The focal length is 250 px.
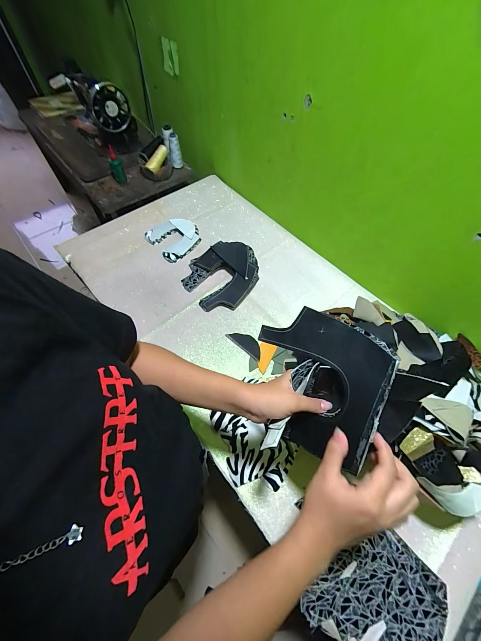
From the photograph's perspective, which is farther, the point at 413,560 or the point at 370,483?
the point at 413,560

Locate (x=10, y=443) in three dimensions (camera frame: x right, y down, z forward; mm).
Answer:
(-135, 72, 149)

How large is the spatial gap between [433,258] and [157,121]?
3.730 feet

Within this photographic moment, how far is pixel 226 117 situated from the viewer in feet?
2.659

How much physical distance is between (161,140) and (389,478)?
3.800ft

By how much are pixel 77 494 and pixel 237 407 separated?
19.6cm

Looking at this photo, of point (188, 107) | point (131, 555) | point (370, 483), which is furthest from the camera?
point (188, 107)

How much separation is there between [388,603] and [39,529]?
21.67 inches

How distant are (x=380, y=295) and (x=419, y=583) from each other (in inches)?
23.29

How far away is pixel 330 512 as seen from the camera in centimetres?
24.8

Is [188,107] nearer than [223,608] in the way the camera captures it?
No

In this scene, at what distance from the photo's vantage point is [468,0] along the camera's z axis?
33.5 centimetres

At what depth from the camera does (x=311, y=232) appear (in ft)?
2.646

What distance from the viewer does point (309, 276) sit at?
756 mm

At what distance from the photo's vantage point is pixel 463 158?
0.438 metres

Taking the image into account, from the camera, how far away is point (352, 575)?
1.391 feet

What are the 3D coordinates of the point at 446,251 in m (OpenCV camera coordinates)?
(0.430, -0.144, 0.528)

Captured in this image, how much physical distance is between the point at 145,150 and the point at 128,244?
413 millimetres

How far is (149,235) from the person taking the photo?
79.5cm

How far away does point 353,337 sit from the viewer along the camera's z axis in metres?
0.296

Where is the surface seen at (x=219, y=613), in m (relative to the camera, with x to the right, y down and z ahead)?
(-0.021, 0.294, 0.253)

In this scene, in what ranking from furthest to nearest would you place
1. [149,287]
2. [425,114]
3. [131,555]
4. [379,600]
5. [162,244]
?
[162,244] → [149,287] → [425,114] → [379,600] → [131,555]

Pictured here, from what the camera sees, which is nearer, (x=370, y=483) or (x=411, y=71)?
(x=370, y=483)
